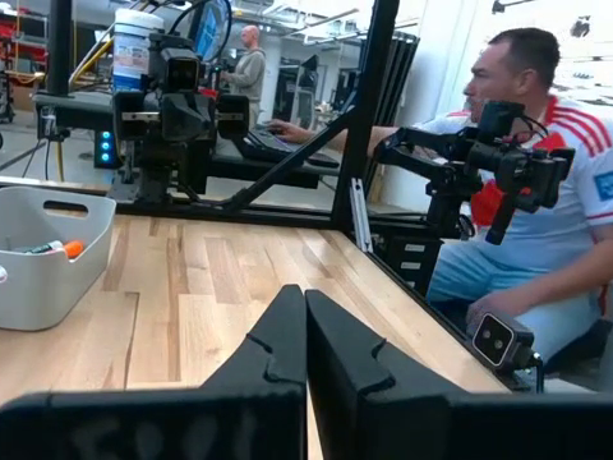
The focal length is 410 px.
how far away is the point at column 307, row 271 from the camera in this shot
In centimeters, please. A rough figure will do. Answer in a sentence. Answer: The point at column 307, row 271 lies at roughly 48 centimeters from the camera.
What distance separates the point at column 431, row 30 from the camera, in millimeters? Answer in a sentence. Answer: The point at column 431, row 30 appears at a camera distance of 3501 millimeters.
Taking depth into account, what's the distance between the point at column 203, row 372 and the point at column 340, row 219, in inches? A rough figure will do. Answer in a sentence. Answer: The direct distance between the point at column 203, row 372 and the point at column 340, row 219 works out to 16 inches.
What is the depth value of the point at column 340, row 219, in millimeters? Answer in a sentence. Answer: Seen from the camera, the point at column 340, row 219 lies at a depth of 655 millimeters.
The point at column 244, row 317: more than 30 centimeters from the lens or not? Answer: Yes.
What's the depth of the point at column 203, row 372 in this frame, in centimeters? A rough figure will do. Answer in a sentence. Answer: The camera is separated from the point at column 203, row 372 by 30 centimeters.
